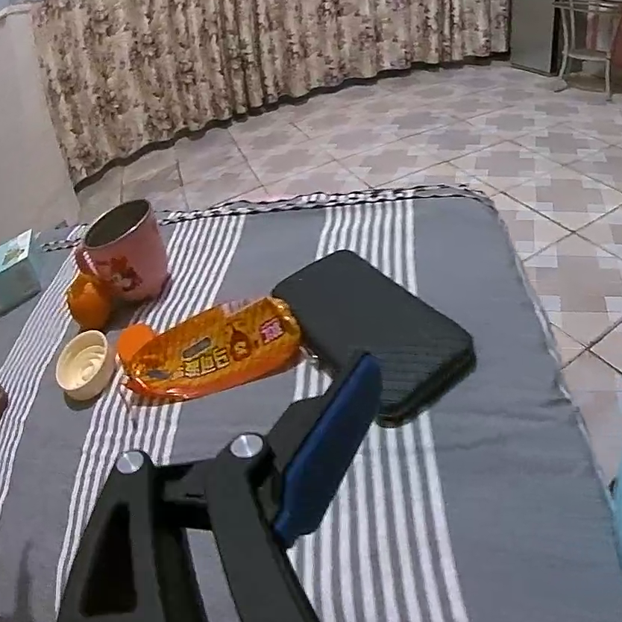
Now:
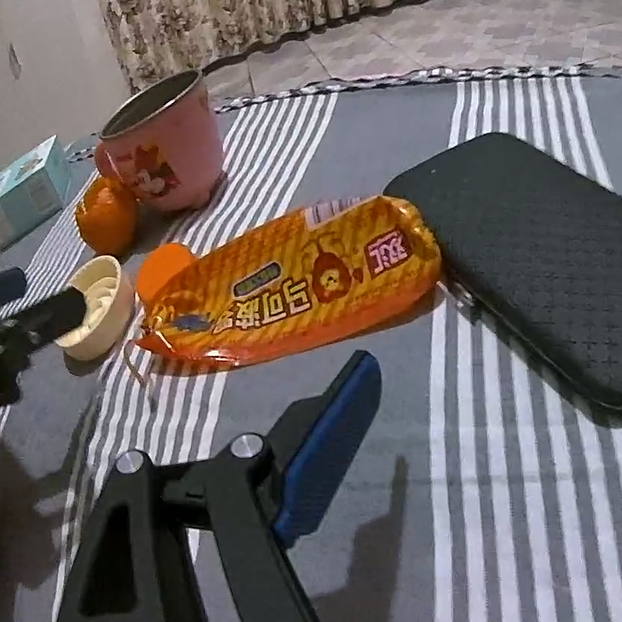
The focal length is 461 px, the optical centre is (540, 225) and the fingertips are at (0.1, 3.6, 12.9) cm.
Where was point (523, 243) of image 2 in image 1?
[346, 325]
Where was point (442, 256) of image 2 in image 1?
[301, 332]
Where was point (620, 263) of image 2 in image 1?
[400, 335]
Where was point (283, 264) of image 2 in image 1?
[212, 338]
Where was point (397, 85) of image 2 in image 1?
[286, 209]
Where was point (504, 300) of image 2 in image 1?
[331, 357]
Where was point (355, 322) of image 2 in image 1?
[254, 371]
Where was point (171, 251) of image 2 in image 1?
[139, 329]
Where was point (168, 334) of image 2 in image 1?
[144, 380]
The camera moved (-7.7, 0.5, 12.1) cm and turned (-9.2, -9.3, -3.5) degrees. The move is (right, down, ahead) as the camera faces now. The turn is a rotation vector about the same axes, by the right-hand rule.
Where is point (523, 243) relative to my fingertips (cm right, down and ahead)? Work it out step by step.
Same point in image 1: (346, 325)
Lens distortion: too large to triangulate
Estimated depth ≈ 18.4 cm
Right of the camera = (x - centre x) × depth / focal length = (523 - 540) × 18.4 / 461 = -0.7 cm
Down from the camera = (y - centre y) × depth / focal length = (243 - 225) × 18.4 / 461 = 0.7 cm
Offset = (right, down, depth) - fingertips = (-0.7, 0.7, 18.4) - (0.1, 3.6, 12.9) = (-0.8, -2.9, 5.5) cm
Is that point where the fingertips would close? no
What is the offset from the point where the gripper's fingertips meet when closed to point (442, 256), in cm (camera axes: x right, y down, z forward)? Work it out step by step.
Same point in image 1: (301, 332)
Lens distortion: too large to triangulate
Estimated depth ≈ 18.4 cm
Right of the camera = (x - centre x) × depth / focal length = (442 - 540) × 18.4 / 461 = -3.9 cm
Down from the camera = (y - centre y) × depth / focal length = (256 - 225) × 18.4 / 461 = 1.2 cm
Offset = (right, down, depth) - fingertips = (-3.9, 1.2, 18.4) - (0.1, 3.6, 12.9) = (-4.0, -2.4, 5.5) cm
Is that point where the fingertips would close? no
